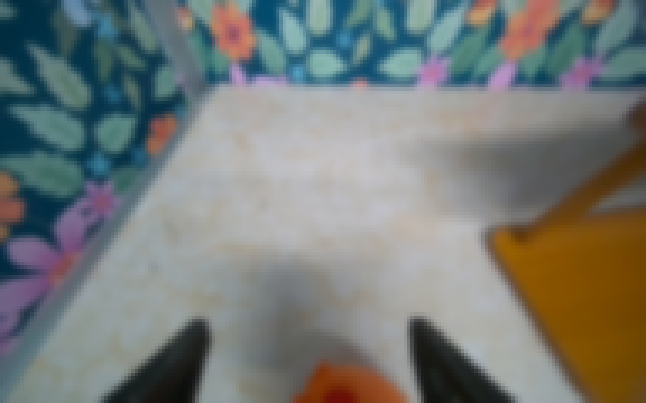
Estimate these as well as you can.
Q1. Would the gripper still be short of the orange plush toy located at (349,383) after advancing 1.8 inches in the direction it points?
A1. nope

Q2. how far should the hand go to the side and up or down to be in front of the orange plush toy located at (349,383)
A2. right by 1 inch; down by 3 inches

